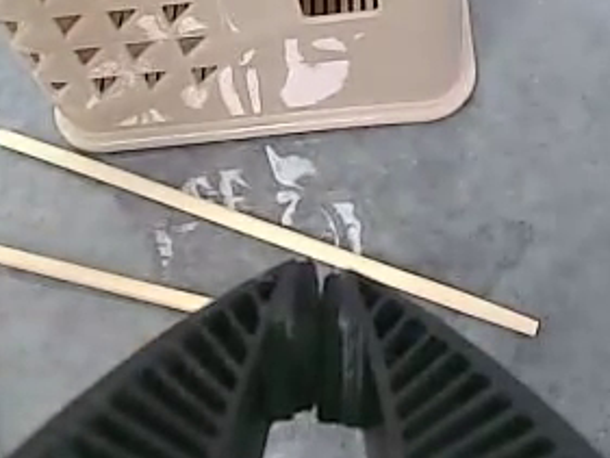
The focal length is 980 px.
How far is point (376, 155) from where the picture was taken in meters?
0.324

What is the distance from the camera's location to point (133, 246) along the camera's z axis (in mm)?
326

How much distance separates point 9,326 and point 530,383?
162mm

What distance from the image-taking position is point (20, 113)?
1.183ft

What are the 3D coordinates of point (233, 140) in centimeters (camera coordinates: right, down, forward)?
(-2.4, -3.0, 33.5)

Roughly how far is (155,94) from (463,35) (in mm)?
103

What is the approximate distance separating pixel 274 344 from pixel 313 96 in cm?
19.7

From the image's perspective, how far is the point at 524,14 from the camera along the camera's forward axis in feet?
1.113

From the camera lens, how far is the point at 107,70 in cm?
29.8

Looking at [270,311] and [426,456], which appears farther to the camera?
[270,311]

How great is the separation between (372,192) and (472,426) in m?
0.218

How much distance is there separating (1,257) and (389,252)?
0.127 m

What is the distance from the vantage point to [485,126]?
1.054 ft

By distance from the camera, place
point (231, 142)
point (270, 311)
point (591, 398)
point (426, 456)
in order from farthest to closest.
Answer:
point (231, 142) > point (591, 398) > point (270, 311) > point (426, 456)

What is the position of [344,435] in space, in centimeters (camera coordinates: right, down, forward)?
(1.1, 5.8, 28.5)

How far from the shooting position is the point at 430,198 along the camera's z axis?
0.314 m

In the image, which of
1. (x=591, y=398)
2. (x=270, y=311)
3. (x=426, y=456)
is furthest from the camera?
(x=591, y=398)

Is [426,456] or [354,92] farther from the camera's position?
[354,92]

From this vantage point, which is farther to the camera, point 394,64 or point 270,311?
point 394,64

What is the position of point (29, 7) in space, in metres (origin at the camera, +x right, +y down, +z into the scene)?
(-0.075, -0.061, 0.272)

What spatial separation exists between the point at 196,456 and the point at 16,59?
0.301m

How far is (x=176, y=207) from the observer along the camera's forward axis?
32.8 centimetres

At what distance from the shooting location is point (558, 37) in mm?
332
